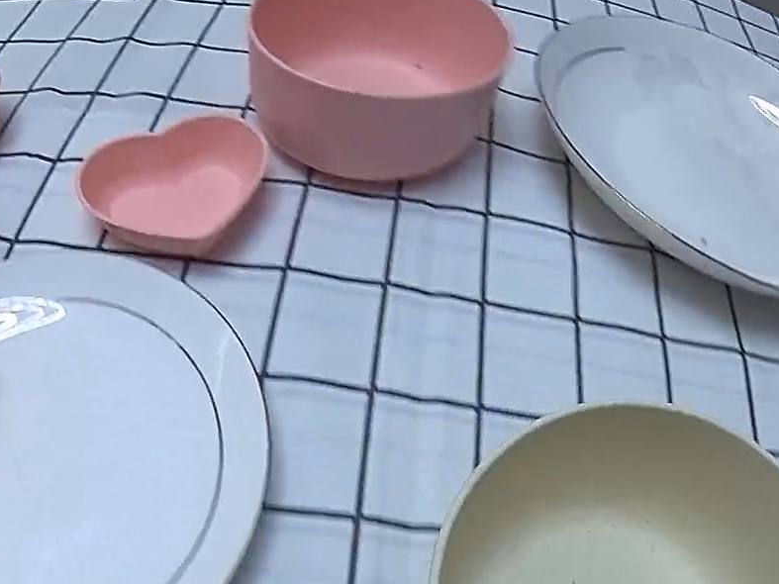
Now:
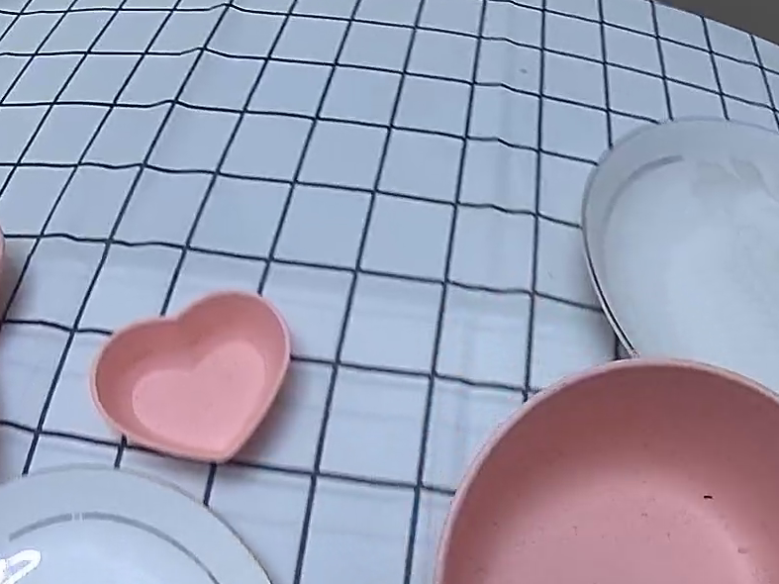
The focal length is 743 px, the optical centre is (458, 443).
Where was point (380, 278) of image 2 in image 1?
hidden
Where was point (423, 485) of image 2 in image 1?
[390, 283]
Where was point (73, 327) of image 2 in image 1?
[56, 157]
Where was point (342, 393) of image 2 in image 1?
[313, 206]
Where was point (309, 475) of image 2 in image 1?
[280, 269]
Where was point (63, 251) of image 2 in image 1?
[50, 101]
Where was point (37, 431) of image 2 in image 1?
[13, 240]
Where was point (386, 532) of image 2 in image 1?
[355, 319]
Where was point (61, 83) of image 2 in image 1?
out of view
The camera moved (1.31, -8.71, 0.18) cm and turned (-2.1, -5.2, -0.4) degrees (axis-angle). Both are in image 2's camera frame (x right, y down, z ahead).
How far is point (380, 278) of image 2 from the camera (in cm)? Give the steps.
In image 1: hidden, so can't triangulate
Depth by eye ≈ 31.2 cm
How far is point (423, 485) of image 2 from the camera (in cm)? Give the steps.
In image 1: (390, 283)
Lens distortion: small
Without the rotation = (390, 283) rotated by (2.1, 5.2, 0.4) degrees = (459, 255)
Parallax in y = 255 - 485 = -230 px
Pixels from centre = 255 - 443 = -188 px
Depth = (focal length * move down - pixels from centre * move ahead) / parallax = (743 * (-8.71) - (-188) * 0.18) / (-230) = (-6471.53 - (-33.84)) / (-230) = -6437.69 / (-230) = 28.0 cm
